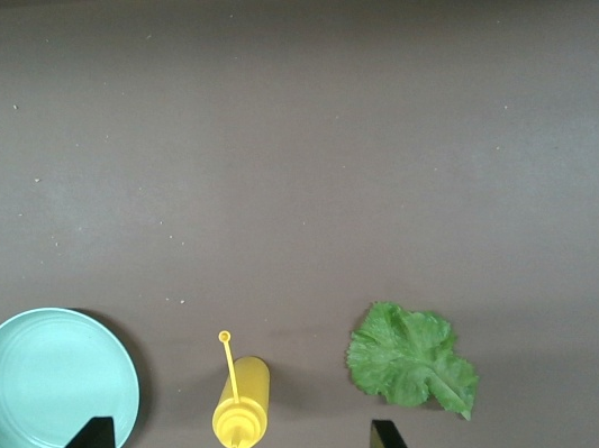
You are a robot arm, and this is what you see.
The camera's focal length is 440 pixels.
### Which direction, left or right, should a viewer glance to move from the lettuce over to the yellow squeeze bottle at pixel (242, 410) in this picture?
(A) left
(B) right
(A)

### Suppose the lettuce and the yellow squeeze bottle at pixel (242, 410) swapped positions. From the camera's view, which side of the lettuce would the yellow squeeze bottle at pixel (242, 410) sit on, right or left?
(A) left
(B) right
(B)

### From which side should air be blown at the mint-green plate at pixel (52, 369) to move it away from the photo's middle, left or right?
(A) left
(B) right
(B)

